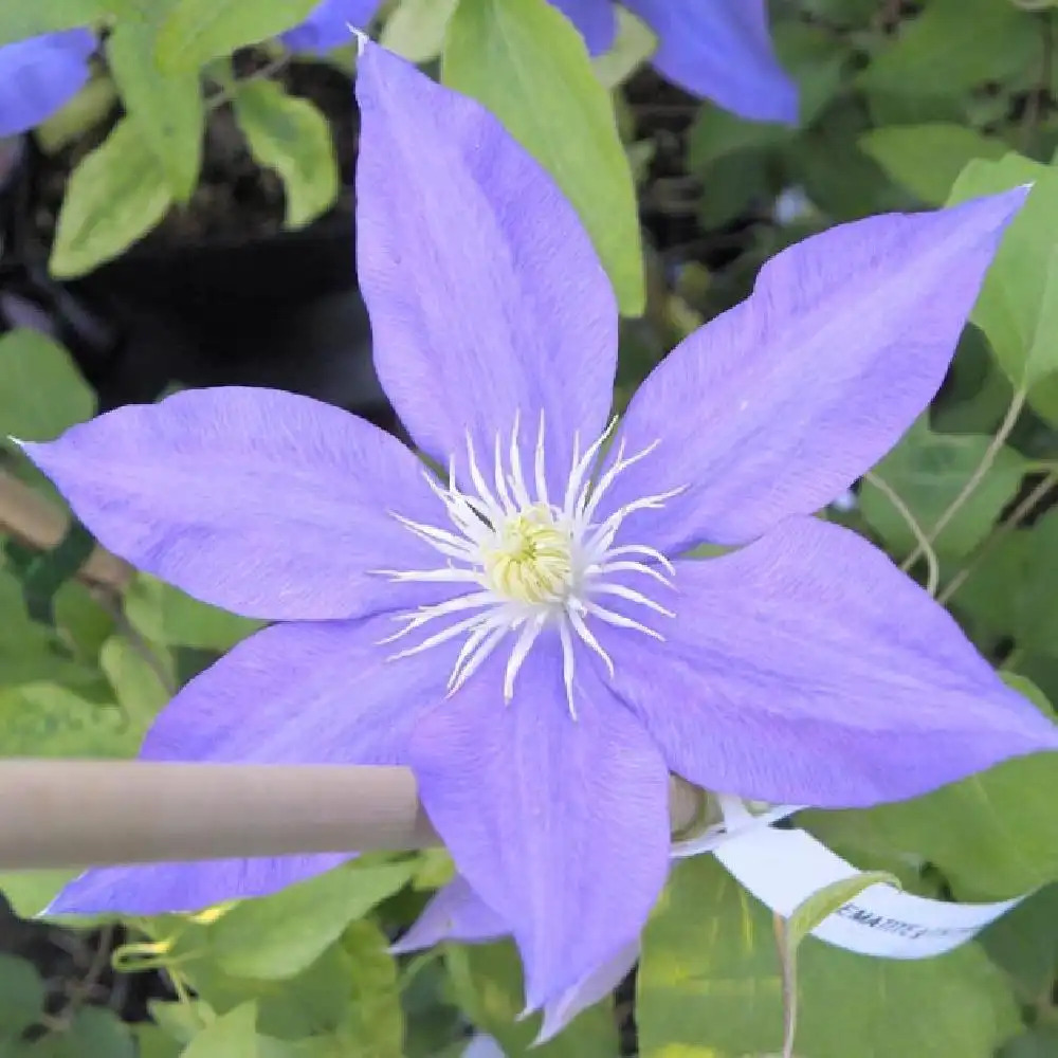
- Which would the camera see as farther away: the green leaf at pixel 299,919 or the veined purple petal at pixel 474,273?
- the green leaf
